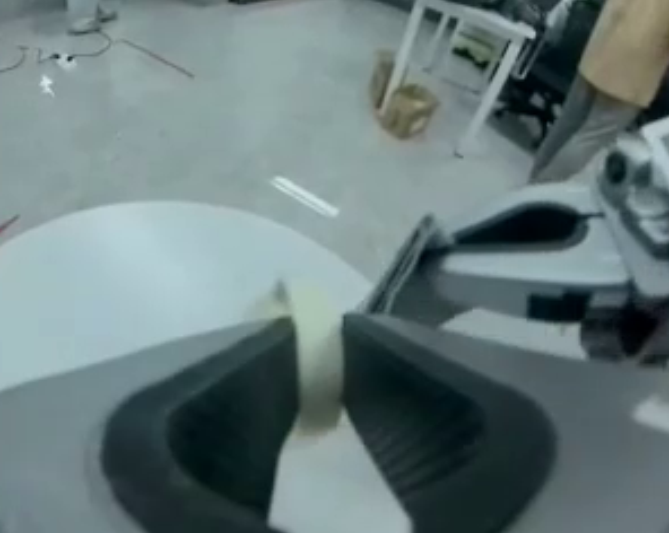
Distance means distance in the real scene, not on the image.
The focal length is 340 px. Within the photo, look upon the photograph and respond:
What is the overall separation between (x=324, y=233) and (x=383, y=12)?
368.9 centimetres

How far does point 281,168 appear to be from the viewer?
142.0cm

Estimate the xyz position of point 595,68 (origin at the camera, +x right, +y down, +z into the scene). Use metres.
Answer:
(1.179, -0.765, 1.122)

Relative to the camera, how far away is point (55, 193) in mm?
1037

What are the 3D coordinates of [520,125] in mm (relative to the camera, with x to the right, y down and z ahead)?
(1464, -996, 2298)

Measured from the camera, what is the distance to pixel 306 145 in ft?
5.080

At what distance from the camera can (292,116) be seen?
1656 millimetres

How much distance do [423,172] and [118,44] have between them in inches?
85.27

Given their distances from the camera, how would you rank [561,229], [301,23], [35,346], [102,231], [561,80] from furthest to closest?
[301,23] → [561,80] → [102,231] → [35,346] → [561,229]

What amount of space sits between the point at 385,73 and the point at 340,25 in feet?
4.897

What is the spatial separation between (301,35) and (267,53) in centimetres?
57.8

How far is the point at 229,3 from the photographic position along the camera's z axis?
8.298 feet

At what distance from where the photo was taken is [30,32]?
5.007 feet

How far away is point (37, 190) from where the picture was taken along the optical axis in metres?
1.015

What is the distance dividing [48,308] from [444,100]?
2.551 meters

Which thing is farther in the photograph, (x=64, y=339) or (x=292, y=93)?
(x=292, y=93)

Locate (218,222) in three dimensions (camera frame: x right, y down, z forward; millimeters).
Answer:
(-128, -45, 365)

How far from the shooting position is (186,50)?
182.0 cm

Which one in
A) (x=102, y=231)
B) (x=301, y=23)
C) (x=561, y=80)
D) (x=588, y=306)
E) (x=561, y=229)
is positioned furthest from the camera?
(x=301, y=23)

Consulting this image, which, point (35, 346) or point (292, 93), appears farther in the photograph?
point (292, 93)

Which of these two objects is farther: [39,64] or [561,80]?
[561,80]

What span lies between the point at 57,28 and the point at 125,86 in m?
1.203

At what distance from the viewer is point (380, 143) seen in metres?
1.711
